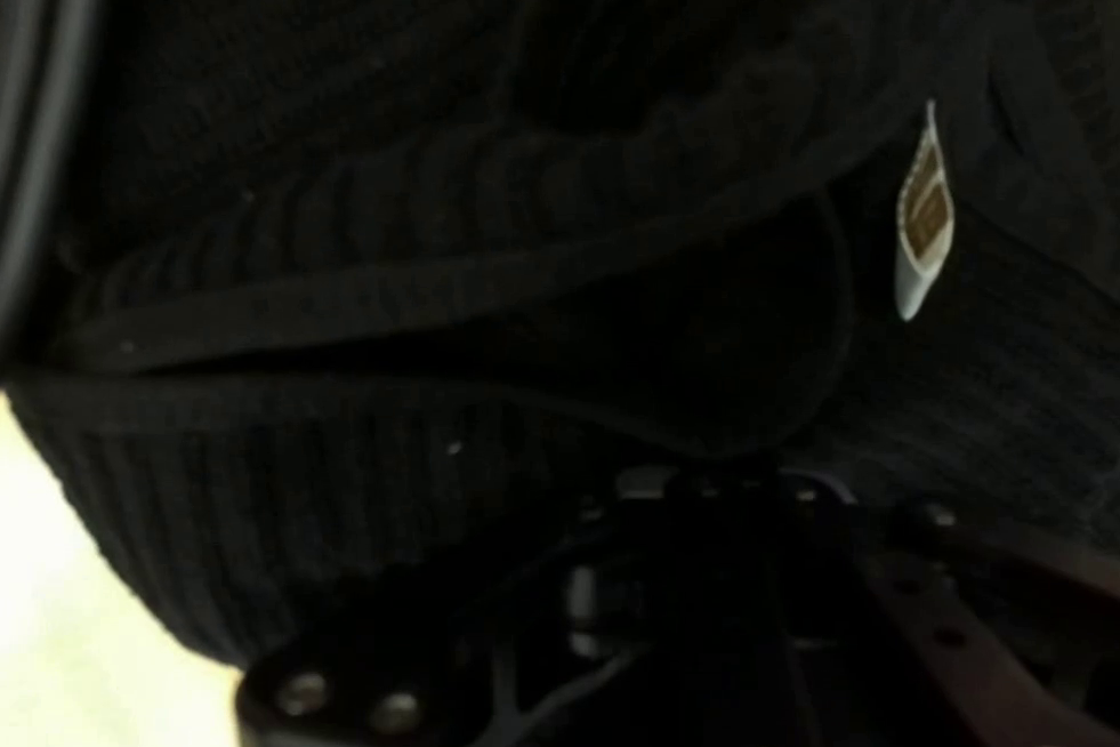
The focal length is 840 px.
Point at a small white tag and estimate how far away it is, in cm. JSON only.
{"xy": [925, 200], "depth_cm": 15.5}
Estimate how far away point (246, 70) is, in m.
0.129
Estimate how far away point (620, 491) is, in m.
0.133
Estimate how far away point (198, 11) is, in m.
0.127
